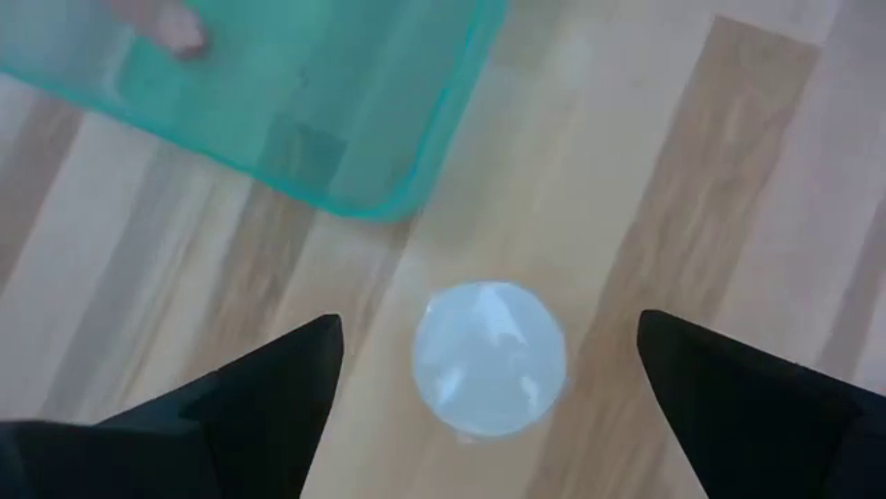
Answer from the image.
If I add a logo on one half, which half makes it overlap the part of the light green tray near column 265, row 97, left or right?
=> left
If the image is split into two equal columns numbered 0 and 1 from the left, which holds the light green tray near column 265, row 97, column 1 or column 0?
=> column 0
